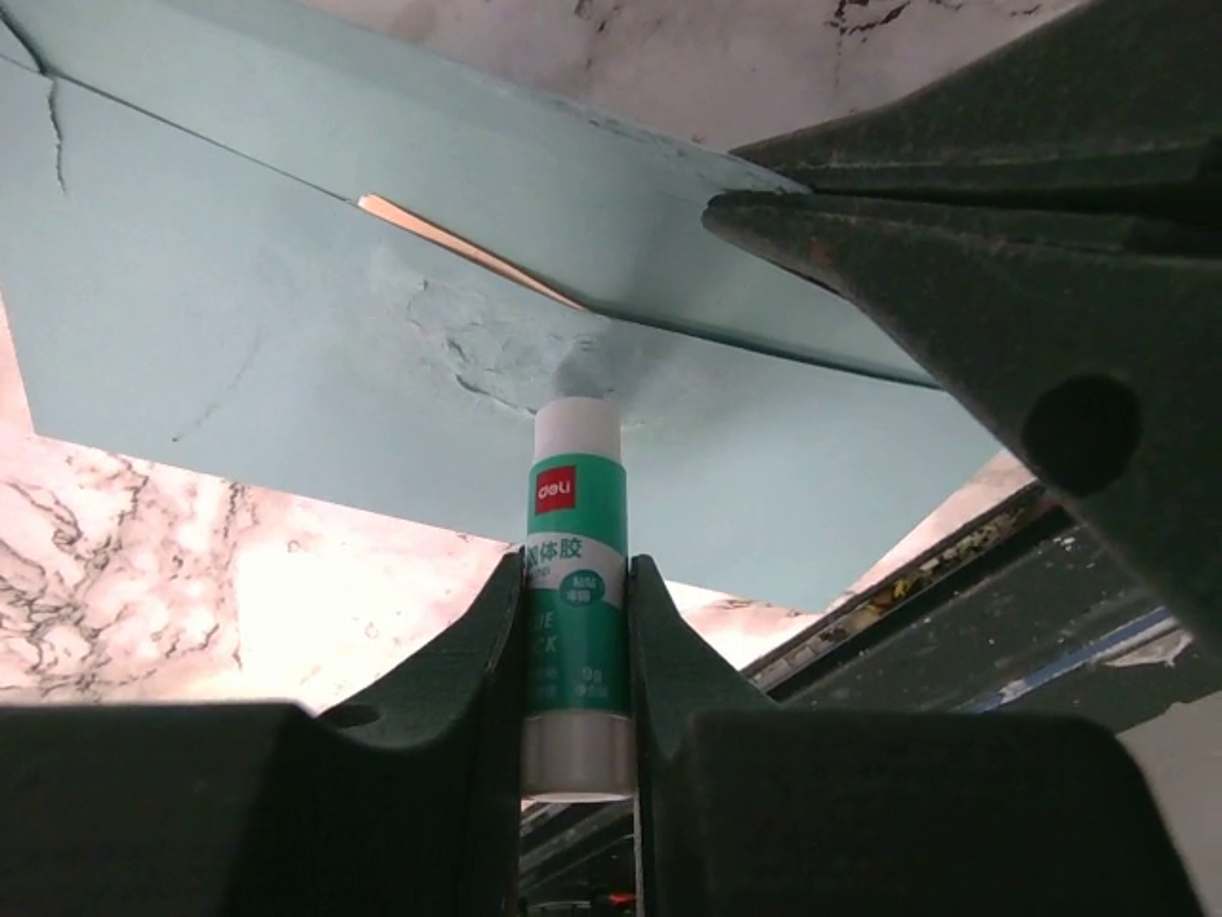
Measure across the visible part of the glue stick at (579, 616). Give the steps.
Real size ≈ 7.4 cm
Endpoints: (579, 398), (579, 801)
Apparent size = 801 - 398 = 403 px
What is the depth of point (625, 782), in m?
0.11
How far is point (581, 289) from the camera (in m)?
0.15
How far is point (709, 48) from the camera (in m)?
0.12
